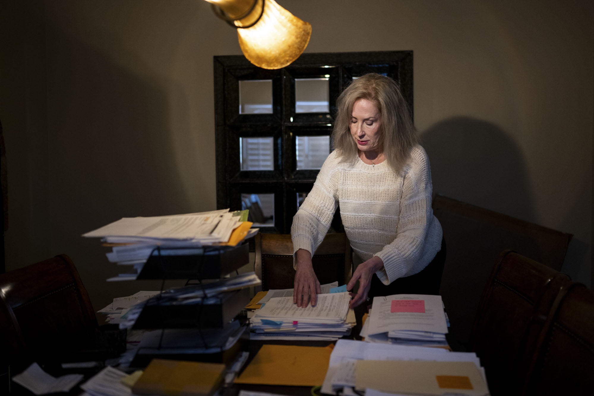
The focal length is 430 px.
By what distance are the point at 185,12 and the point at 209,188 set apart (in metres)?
1.13

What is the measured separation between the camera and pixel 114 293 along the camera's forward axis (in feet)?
9.34

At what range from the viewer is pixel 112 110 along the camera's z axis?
2773mm

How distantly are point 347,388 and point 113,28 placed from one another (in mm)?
2724

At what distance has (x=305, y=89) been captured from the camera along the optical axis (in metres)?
2.74

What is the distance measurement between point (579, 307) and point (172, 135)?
2.41m

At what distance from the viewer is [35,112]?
2689 millimetres

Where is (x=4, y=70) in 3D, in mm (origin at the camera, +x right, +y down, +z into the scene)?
(-1675, -728, 2438)

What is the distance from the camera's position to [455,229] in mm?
2518

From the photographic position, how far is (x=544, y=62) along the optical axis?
255 cm

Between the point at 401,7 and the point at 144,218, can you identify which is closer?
the point at 144,218

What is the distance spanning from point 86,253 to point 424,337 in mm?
2506

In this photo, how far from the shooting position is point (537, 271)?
1.12 meters

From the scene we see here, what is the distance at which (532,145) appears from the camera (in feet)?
8.47

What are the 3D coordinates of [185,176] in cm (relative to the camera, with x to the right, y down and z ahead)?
(-73, -14, 278)

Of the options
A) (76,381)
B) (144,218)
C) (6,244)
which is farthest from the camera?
(6,244)

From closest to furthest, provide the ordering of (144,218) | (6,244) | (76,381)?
(76,381)
(144,218)
(6,244)

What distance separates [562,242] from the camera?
7.38 feet

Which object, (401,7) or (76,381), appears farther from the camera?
(401,7)

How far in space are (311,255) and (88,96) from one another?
2.09 meters

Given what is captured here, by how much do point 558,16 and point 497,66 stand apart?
0.44 meters

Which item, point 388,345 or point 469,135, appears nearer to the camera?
point 388,345

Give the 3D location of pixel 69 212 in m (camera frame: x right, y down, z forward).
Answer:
(-1.51, 0.10, 2.82)
